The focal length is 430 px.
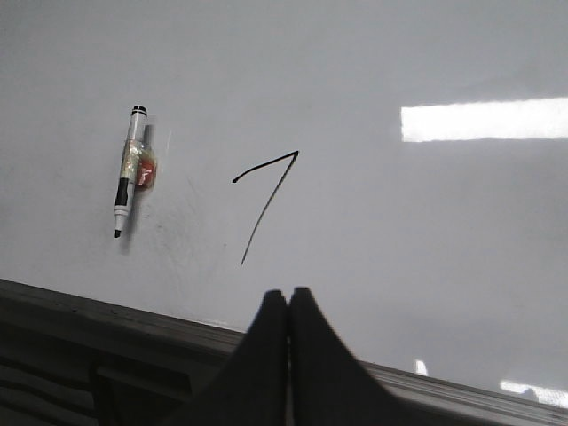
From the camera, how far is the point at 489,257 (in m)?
0.30

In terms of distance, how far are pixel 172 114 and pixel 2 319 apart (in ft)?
0.99

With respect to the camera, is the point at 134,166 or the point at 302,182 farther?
the point at 134,166

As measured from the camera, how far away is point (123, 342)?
0.43 metres

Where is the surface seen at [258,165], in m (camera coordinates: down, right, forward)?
(-0.035, -0.026, 0.396)

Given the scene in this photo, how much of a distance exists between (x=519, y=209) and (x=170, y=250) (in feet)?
0.95

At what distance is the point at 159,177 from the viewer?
43.8cm

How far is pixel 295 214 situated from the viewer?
366mm

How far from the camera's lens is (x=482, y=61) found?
34.7 centimetres

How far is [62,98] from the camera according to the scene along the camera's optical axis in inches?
21.27

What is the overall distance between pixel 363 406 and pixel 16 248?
524 mm

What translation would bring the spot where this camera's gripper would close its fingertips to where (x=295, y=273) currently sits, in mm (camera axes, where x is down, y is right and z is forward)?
(25, 6, 232)

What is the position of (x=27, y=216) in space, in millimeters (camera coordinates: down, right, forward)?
(15, -294, 495)

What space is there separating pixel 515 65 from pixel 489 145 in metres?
0.07

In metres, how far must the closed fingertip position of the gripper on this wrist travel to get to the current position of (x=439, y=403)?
0.21

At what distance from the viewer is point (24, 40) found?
2.011ft

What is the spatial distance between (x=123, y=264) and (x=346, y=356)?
37.9cm

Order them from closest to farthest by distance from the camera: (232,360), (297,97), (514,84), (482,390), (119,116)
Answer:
(232,360)
(482,390)
(514,84)
(297,97)
(119,116)

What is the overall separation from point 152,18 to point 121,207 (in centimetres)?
25.1

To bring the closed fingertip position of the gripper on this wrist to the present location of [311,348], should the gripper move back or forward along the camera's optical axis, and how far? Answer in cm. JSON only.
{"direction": "back", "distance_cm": 3.5}

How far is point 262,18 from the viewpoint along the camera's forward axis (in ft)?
1.49

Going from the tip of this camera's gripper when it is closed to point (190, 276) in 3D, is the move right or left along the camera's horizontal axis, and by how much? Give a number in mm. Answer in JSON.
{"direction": "left", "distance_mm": 87}

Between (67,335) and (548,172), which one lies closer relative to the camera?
(548,172)

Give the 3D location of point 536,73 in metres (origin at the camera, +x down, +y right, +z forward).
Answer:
(-0.098, 0.187, 0.329)

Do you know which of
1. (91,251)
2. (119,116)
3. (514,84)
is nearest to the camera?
(514,84)

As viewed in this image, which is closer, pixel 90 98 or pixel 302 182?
pixel 302 182

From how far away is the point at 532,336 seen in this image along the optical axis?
0.906 feet
